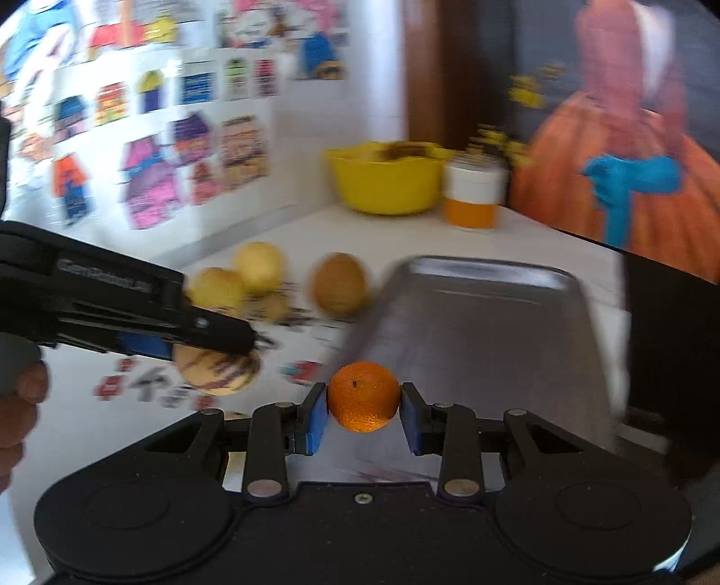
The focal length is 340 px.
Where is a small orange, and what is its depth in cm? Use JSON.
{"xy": [363, 396], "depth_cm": 12.4}
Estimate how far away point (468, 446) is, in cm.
7.2
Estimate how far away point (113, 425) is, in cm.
19.8
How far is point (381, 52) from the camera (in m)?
0.509
